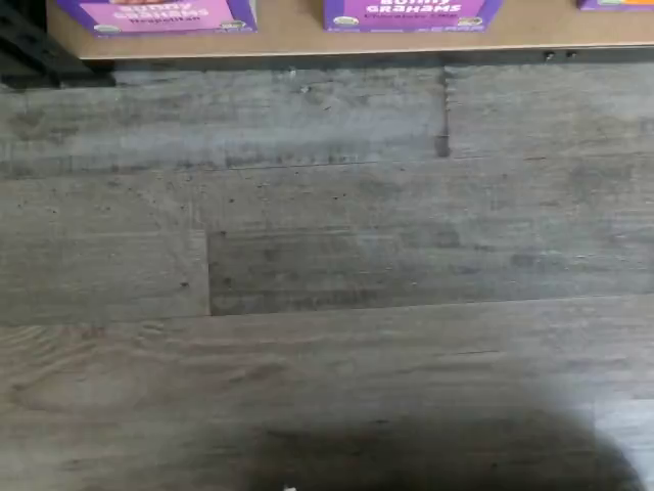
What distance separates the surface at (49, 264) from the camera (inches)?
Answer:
~23.7 in
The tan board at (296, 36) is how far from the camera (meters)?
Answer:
~0.533 m
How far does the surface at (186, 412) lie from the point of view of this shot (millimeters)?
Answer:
~602 mm
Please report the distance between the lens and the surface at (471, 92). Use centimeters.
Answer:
~60.3 cm
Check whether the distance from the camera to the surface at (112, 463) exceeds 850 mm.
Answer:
No
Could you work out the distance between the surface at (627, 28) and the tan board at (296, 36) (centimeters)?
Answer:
~28.6 cm
